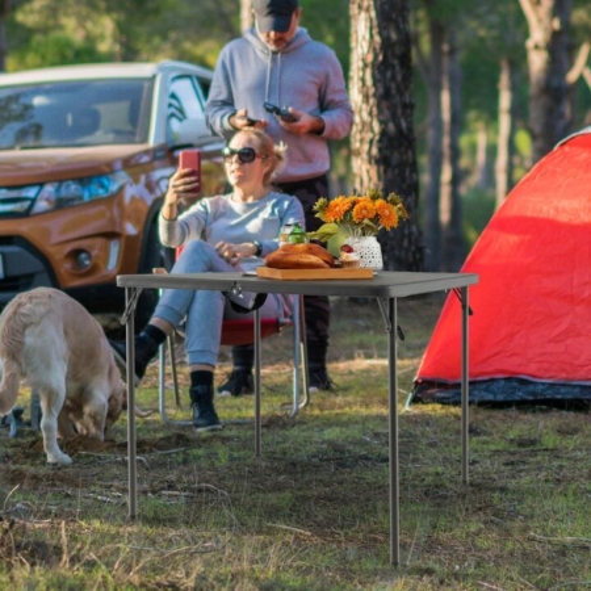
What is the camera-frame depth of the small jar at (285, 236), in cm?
709.5
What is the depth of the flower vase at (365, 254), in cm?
703.7
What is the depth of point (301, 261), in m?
6.62
